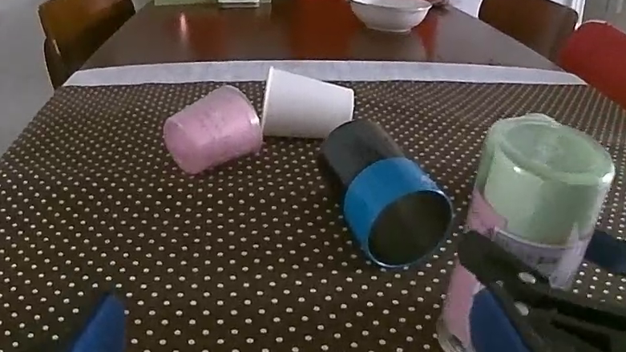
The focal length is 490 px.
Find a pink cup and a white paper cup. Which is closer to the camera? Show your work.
Pink cup: at (217, 130), depth: about 42.9 cm
White paper cup: at (306, 108), depth: about 48.4 cm
Depths: 42.9 < 48.4
Closer: pink cup
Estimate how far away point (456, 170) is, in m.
0.466
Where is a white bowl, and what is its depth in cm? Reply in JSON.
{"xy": [381, 10], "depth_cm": 92.5}
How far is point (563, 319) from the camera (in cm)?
15.4
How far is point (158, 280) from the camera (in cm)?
32.2
